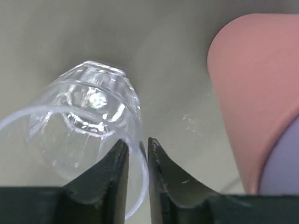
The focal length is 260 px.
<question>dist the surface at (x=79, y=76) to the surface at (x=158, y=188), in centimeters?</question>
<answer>13.0 centimeters</answer>
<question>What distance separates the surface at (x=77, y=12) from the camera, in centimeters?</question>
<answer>17.6 centimeters</answer>
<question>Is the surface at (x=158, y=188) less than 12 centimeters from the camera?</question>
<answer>yep</answer>
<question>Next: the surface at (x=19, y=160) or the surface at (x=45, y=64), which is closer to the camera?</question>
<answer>the surface at (x=45, y=64)</answer>
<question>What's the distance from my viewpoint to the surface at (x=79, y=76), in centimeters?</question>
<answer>18.8 centimeters</answer>
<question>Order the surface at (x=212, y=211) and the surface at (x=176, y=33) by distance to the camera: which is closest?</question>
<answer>the surface at (x=212, y=211)</answer>
